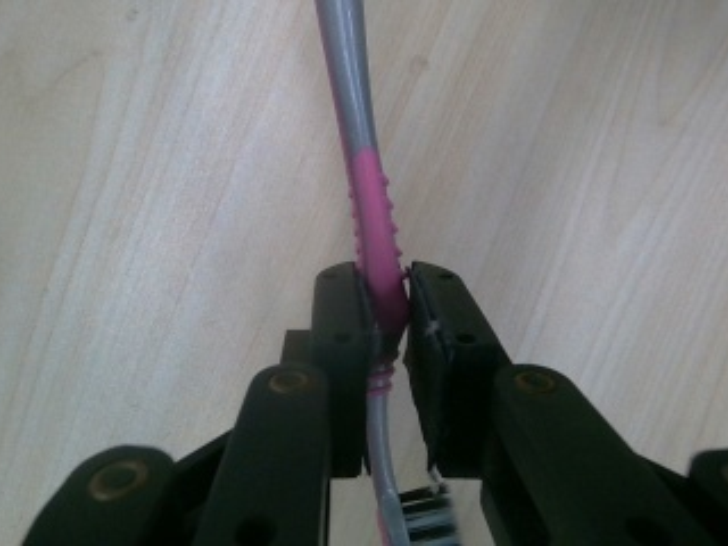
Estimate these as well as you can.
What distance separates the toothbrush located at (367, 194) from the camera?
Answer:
94 mm.
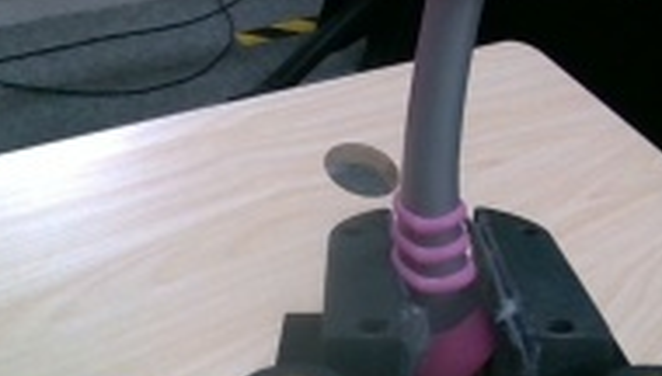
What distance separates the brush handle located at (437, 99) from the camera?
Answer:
83 mm.
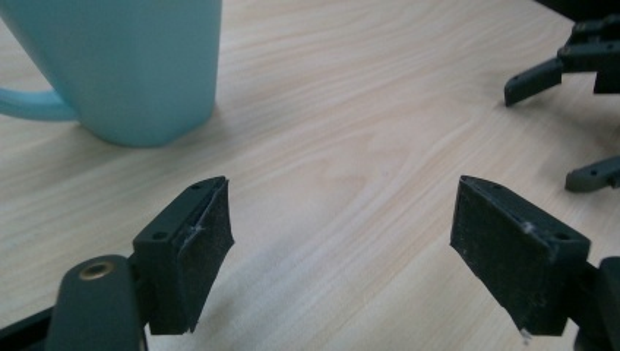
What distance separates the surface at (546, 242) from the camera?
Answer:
65 mm.
